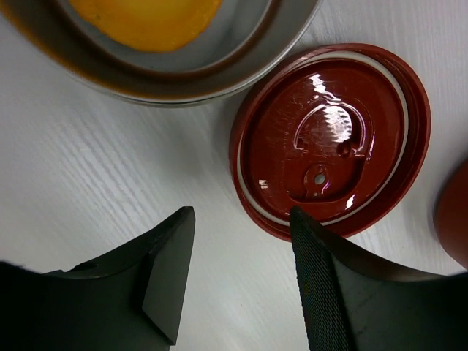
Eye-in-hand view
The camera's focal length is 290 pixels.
the glossy red lid at x=324, y=129 horizontal offset from tool tip: right by 4.8 centimeters
lens-to-glossy red lid at x=324, y=129 distance: 16.1 centimeters
the metal bowl at x=251, y=34 distance from fingertips: 8.8 centimeters
